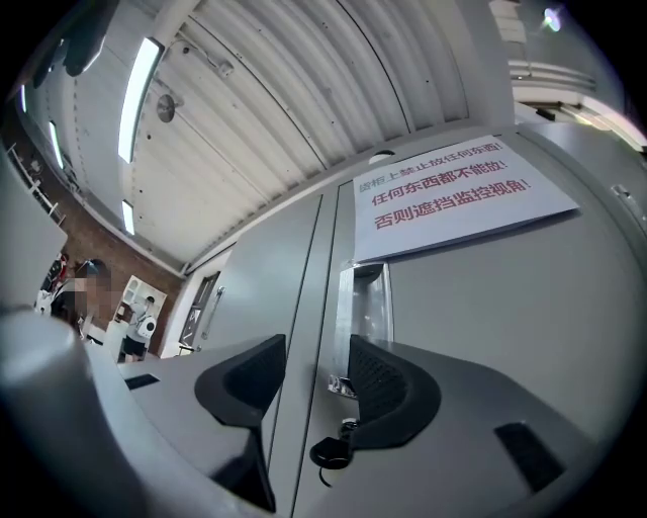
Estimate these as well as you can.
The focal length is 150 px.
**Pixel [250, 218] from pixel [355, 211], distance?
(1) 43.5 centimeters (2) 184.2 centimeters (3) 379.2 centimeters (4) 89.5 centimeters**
2

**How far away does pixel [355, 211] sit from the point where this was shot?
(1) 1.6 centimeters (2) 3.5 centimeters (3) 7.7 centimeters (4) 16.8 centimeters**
4

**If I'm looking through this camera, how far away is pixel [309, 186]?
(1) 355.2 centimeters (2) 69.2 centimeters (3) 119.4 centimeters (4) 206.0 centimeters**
3

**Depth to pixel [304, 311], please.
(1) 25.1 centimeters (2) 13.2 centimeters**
2

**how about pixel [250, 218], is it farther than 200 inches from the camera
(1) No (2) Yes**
1

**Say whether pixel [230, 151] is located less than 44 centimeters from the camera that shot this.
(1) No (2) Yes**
1

